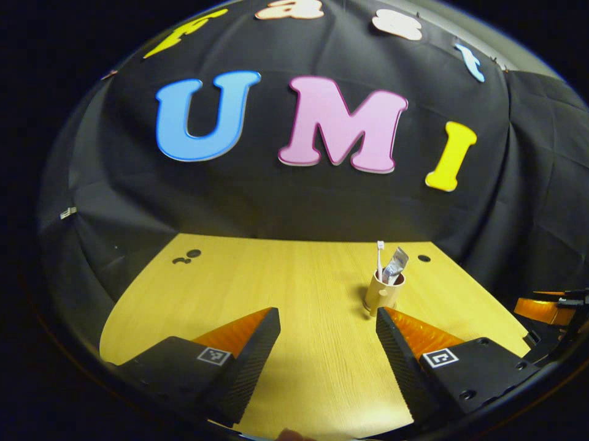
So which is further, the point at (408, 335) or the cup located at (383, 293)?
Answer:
the cup located at (383, 293)
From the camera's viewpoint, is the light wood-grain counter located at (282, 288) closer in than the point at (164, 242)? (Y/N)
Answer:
Y
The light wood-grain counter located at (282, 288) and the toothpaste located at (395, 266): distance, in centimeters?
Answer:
roughly 28.8 cm
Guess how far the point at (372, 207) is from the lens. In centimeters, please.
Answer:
roughly 62.6 cm
